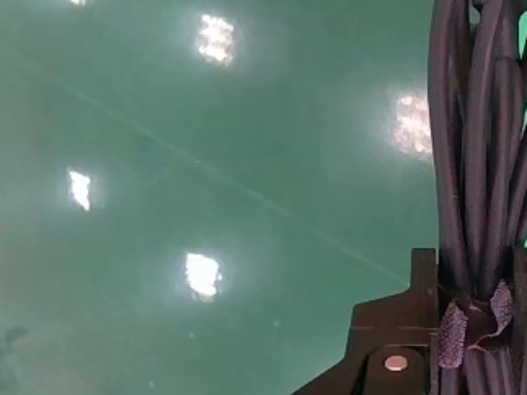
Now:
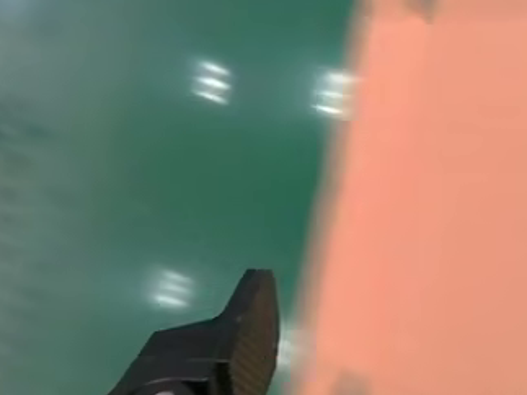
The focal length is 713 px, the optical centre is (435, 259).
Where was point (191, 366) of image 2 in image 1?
on the gripper
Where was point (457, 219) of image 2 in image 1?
out of view
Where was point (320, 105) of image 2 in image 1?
out of view
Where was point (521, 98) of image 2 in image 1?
out of view
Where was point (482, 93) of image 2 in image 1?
out of view
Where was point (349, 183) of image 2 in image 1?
out of view
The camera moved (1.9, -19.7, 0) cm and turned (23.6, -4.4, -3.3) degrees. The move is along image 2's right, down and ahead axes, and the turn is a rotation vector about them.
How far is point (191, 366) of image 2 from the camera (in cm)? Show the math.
Match in image 1: it moves with the camera, so can't triangulate
Depth: about 12.2 cm
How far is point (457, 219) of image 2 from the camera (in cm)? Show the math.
Match in image 1: out of view, so can't triangulate
Depth: about 41.6 cm
